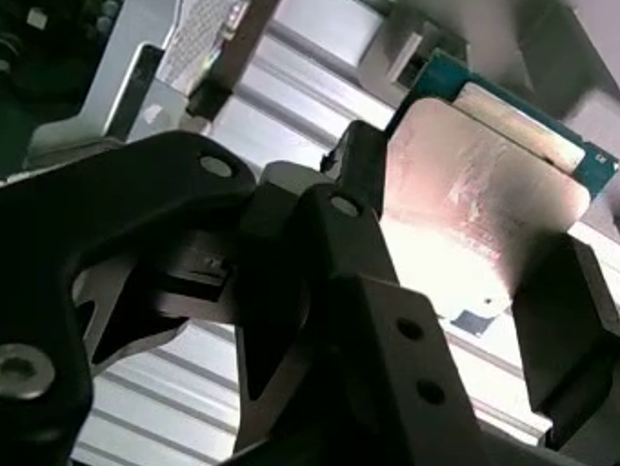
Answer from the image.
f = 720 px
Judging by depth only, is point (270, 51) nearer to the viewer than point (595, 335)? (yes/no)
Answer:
No
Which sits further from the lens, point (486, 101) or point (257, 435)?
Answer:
point (486, 101)
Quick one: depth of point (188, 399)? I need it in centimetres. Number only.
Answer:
52.8
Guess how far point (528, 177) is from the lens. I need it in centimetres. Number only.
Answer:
14.3
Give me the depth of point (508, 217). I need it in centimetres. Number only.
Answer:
14.6
